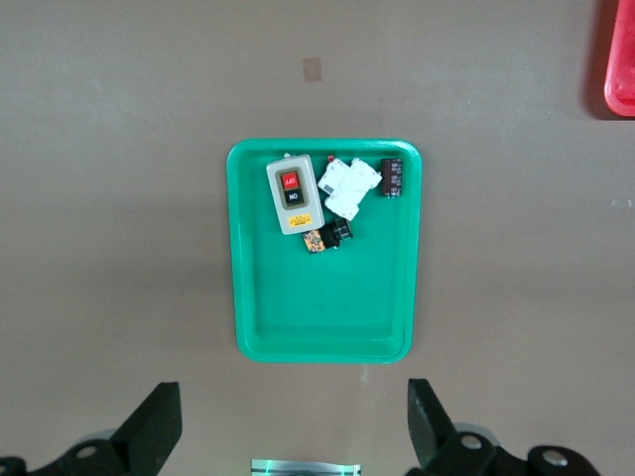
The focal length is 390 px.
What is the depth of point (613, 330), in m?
0.594
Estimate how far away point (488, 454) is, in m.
0.098
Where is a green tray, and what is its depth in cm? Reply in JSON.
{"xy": [338, 304], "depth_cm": 59.3}
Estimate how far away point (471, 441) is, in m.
0.103
